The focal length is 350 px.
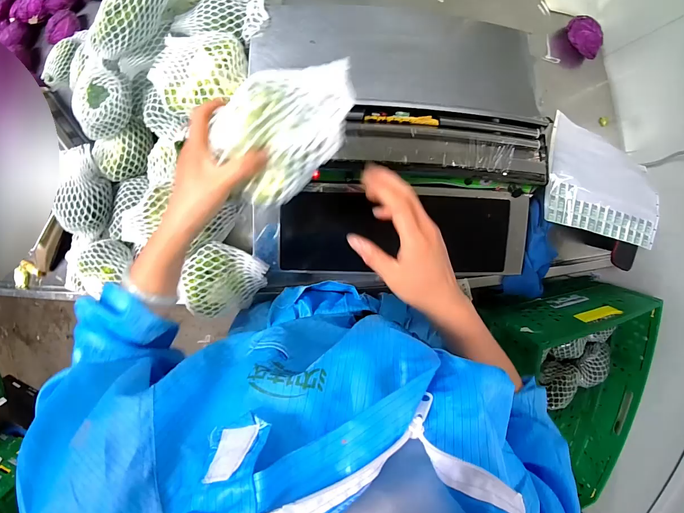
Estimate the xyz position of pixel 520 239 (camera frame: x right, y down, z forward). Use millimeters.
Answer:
(325, -24, 568)

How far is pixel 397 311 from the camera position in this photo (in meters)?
0.503

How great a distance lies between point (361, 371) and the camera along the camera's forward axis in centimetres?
22.1

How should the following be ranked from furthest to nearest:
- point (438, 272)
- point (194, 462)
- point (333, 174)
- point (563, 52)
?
point (563, 52) > point (333, 174) > point (438, 272) > point (194, 462)

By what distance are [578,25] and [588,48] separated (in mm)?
59

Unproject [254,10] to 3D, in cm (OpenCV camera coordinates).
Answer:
(-12.4, -38.0, 42.4)

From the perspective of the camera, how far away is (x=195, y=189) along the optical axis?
0.310 m

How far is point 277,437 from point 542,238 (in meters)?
0.657

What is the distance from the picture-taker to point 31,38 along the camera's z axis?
1.621 feet

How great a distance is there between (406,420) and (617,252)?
653mm

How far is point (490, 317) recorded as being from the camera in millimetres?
694

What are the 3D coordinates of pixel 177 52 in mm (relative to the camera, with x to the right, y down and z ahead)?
(-242, -311, 416)

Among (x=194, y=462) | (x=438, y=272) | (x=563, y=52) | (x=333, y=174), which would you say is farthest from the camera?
(x=563, y=52)

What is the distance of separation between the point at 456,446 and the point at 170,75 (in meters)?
0.562

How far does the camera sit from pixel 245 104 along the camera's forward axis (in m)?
0.277

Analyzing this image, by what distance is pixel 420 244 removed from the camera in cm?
33.0

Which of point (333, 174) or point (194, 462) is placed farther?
point (333, 174)

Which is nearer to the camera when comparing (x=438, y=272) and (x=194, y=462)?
(x=194, y=462)

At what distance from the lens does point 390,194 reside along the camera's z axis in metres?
0.326

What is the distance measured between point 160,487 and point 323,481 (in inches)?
3.76

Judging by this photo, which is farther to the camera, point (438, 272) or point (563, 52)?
point (563, 52)

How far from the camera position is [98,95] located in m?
0.412

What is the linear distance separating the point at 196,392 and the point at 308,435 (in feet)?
0.301
